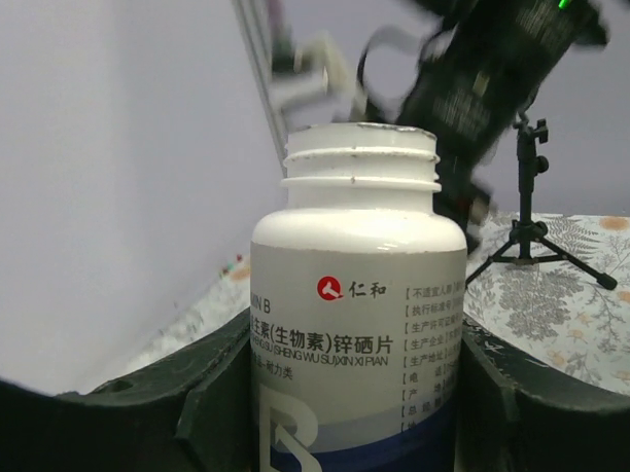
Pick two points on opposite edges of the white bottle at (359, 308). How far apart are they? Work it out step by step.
True size: about 4.5 cm
Edge pixels: (251, 308), (461, 308)
Size in pixels = 461 - 251 = 210 px
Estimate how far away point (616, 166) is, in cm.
68.4
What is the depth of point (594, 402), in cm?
6.2
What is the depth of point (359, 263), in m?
0.083
